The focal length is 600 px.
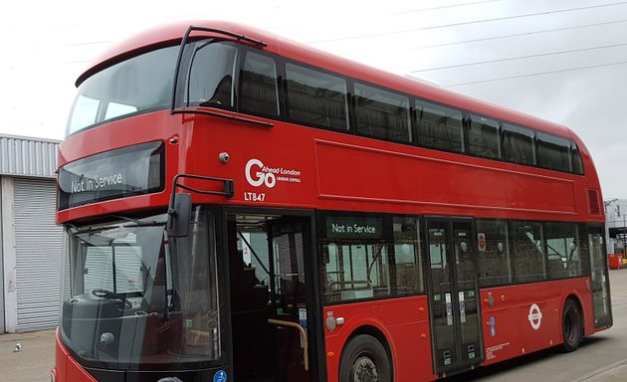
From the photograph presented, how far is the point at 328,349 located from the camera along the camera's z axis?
6.53 meters

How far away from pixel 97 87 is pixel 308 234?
9.29ft

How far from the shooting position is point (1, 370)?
11758mm

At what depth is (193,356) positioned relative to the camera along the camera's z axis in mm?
5312

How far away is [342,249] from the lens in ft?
23.0

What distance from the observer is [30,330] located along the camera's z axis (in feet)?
58.1

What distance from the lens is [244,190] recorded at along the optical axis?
19.4ft

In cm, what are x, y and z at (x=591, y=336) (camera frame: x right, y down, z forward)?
(645, 338, 1395)

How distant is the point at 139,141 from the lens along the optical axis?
18.9 ft

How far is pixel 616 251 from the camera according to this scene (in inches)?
2393

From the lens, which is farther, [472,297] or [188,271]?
[472,297]

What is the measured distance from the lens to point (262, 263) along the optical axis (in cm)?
743

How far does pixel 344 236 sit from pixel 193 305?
227 cm

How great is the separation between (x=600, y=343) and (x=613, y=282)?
2468cm

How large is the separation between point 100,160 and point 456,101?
5.69 m

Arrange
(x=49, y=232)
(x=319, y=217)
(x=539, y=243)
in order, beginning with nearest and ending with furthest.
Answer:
(x=319, y=217), (x=539, y=243), (x=49, y=232)

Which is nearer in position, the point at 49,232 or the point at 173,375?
the point at 173,375

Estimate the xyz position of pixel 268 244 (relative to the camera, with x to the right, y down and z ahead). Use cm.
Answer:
(-53, 63, 709)

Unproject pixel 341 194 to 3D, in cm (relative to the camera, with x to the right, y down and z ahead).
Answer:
(33, 4, 709)

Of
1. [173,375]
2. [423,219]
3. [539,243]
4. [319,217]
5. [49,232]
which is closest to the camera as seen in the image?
[173,375]

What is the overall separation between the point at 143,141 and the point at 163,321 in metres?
1.70

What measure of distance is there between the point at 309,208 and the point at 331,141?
932mm

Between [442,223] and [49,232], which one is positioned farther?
[49,232]
